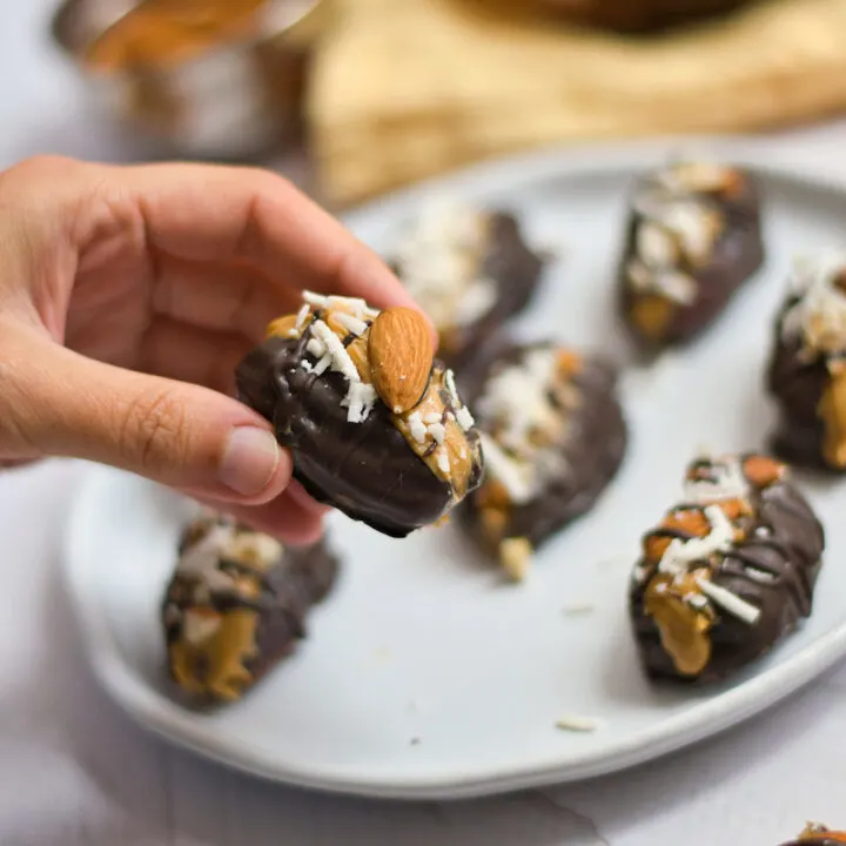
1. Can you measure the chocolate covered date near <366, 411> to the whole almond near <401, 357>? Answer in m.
distance from the chocolate covered date near <366, 411> to the whole almond near <401, 357> is roughly 0.013 meters
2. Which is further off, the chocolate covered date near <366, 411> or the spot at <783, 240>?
Of the chocolate covered date near <366, 411> and the spot at <783, 240>, the one farther from the camera is the spot at <783, 240>.
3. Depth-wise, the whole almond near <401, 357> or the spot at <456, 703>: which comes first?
When the whole almond near <401, 357> and the spot at <456, 703> are compared by distance to the camera, the closer is the whole almond near <401, 357>.
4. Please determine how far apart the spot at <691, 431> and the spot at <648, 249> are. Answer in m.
As the crow flies, the spot at <691, 431> to the spot at <648, 249> is 0.052 meters.
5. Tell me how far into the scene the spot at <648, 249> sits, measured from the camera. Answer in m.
The estimated depth of the spot at <648, 249> from the camera is 0.428 meters.
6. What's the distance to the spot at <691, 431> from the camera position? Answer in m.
Measured from the camera, the spot at <691, 431> is 0.409 meters away.
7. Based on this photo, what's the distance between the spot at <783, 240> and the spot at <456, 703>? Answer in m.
Measured point to point, the spot at <783, 240> and the spot at <456, 703> are 0.167 meters apart.
